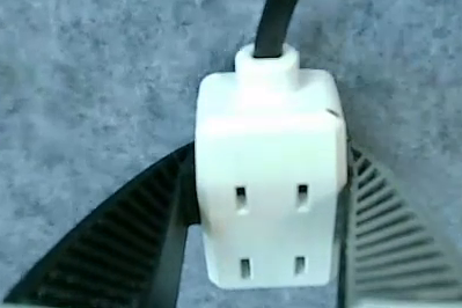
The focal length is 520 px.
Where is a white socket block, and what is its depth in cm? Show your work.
Position in the image: (271, 133)
Edge pixels: (195, 169), (346, 163)
Span in the image = sqrt((346 - 195)^2 + (169 - 163)^2) = 151 px
Real span: about 3.0 cm
Depth = focal length * real span / span in the image = 520 * 3.0 / 151 = 10.3 cm
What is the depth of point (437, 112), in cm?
12.4
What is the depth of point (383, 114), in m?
0.123
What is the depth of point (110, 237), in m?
0.096
